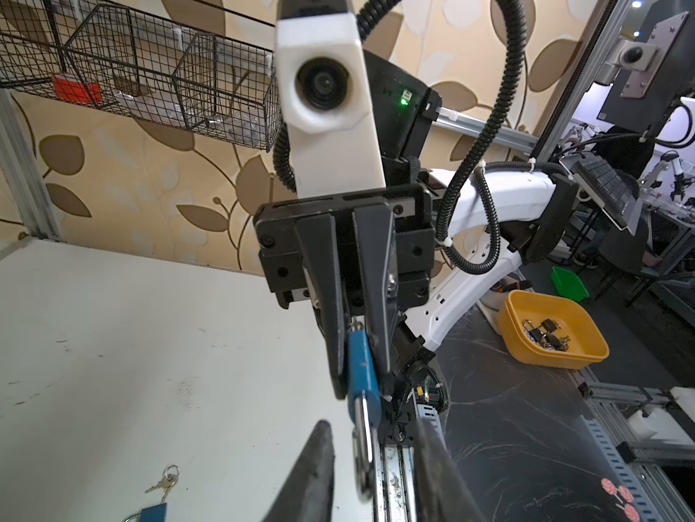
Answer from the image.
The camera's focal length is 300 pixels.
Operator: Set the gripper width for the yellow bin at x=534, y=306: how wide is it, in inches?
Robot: I'd say 10.0in.
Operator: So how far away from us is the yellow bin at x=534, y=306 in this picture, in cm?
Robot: Its depth is about 78.0cm.
